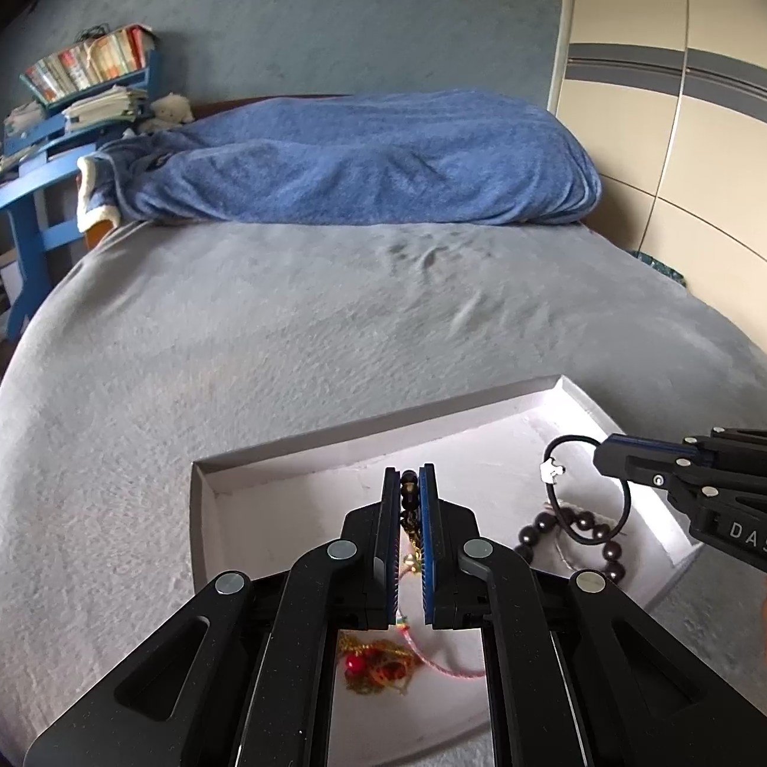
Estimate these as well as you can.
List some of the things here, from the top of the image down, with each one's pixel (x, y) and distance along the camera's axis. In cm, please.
- blue blanket: [452, 156], 80.6 cm
- black bead bracelet: [545, 522], 21.1 cm

